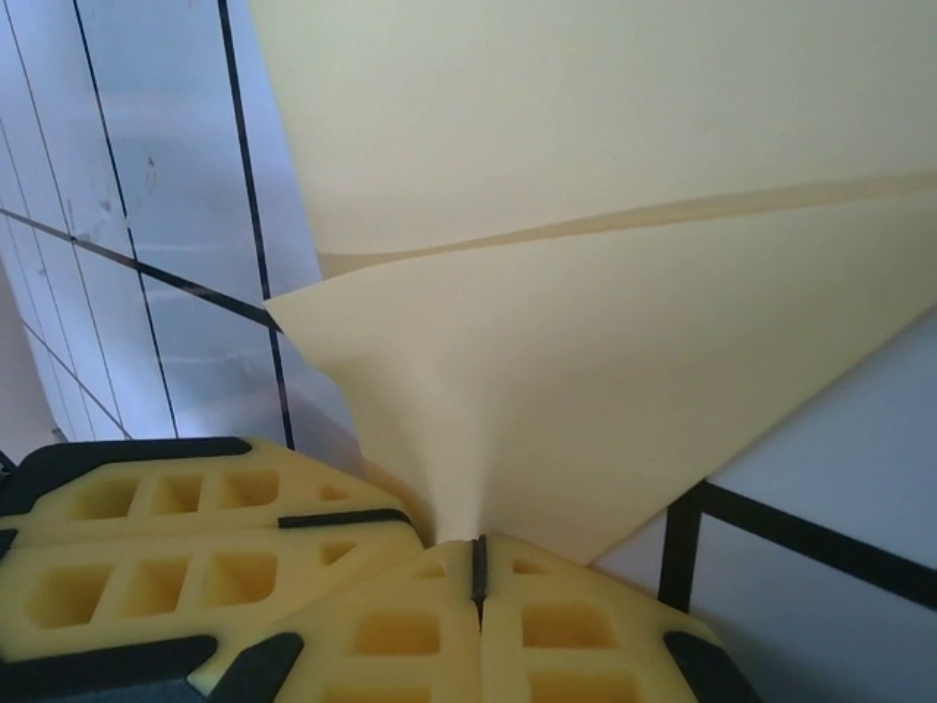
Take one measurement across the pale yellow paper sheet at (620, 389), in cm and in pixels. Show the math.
Physical span ≈ 3.5 cm
Opposite edges: (601, 234), (637, 526)
Span in pixels = √((637 - 601)² + (526 - 234)²) = 294 px
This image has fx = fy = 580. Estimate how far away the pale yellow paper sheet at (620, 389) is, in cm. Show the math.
Distance = focal length · physical span / span in pixels = 580 · 3.5 / 294 = 6.9 cm
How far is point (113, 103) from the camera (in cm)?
17.1
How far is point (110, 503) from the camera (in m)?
0.103
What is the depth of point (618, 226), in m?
0.061
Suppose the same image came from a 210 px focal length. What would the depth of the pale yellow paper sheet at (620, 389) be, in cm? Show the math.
Distance = focal length · physical span / span in pixels = 210 · 3.5 / 294 = 2.5 cm
